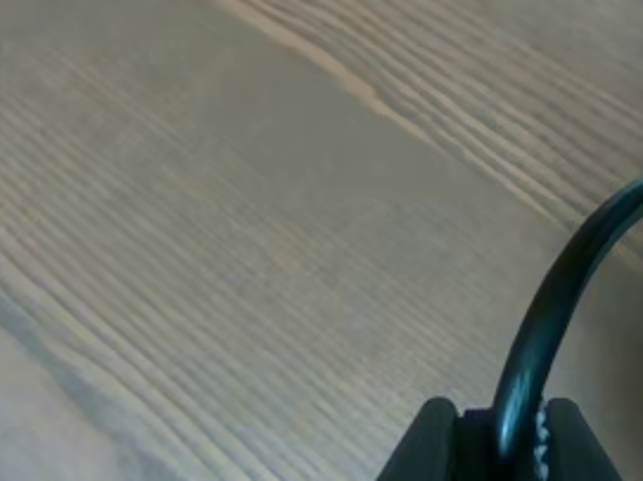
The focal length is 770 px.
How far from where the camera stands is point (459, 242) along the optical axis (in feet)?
1.23

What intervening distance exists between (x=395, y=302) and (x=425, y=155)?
0.258 feet

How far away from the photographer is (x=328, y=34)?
0.43 metres

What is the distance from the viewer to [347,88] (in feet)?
1.37

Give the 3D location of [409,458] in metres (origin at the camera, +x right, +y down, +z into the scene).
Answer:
(0.009, 0.021, 0.078)

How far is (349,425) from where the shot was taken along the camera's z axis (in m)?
0.35

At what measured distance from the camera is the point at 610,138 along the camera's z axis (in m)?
0.38

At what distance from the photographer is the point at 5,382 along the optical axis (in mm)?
392

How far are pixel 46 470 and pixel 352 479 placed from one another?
132mm

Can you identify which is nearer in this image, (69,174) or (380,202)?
(380,202)

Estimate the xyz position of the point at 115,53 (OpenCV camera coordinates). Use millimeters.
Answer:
(-110, -104, 452)

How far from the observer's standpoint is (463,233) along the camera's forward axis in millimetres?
374

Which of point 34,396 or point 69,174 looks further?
point 69,174

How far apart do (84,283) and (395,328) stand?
0.494 feet

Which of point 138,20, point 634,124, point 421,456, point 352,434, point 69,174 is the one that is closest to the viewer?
point 421,456

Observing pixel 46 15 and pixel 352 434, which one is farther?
pixel 46 15

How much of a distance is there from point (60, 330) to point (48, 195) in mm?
72

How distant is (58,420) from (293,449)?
10.5cm

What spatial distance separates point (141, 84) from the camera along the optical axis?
441 mm

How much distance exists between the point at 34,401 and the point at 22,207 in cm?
9.9

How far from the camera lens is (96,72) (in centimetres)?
44.9

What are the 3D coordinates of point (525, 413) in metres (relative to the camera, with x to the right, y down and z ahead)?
(0.024, 0.021, 0.091)

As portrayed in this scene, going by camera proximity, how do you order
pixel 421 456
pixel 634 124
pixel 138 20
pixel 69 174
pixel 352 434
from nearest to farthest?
pixel 421 456
pixel 352 434
pixel 634 124
pixel 69 174
pixel 138 20
